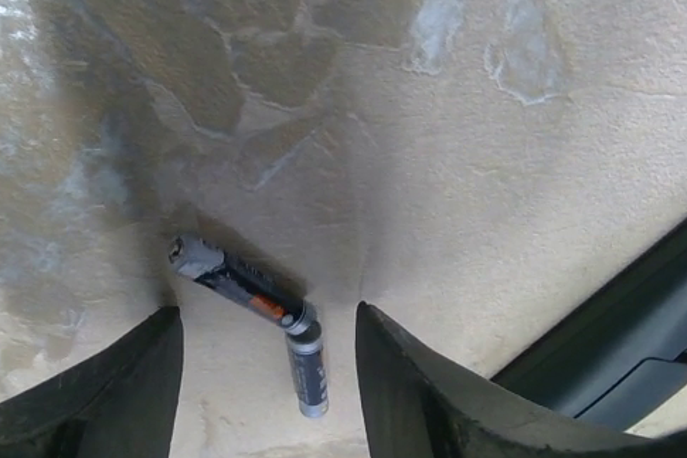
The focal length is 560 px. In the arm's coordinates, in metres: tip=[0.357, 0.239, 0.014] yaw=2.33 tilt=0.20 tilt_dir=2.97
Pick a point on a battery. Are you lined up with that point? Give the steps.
Battery: pixel (194, 257)
Where the gripper would land: (265, 311)
Offset right in the image ~ -0.017 m
Offset up in the image ~ 0.026 m
Image right, in the arm's axes = (cos(yaw), sin(yaw)) = (cos(2.33), sin(2.33)) = (-0.688, 0.725)
Image up, in the arm's axes = (-sin(yaw), cos(yaw)) = (-0.725, -0.688)
Move = offset right * image right + offset up * image up = -0.017 * (-0.688, 0.725) + 0.026 * (-0.725, -0.688) = (-0.007, -0.030) m
Target = tip + move = (0.357, 0.239) + (-0.007, -0.030) = (0.350, 0.209) m
Distance to move = sqrt((-0.007)**2 + (-0.030)**2) = 0.031 m
Lined up (within 0.02 m)? 0.031 >= 0.02, so no
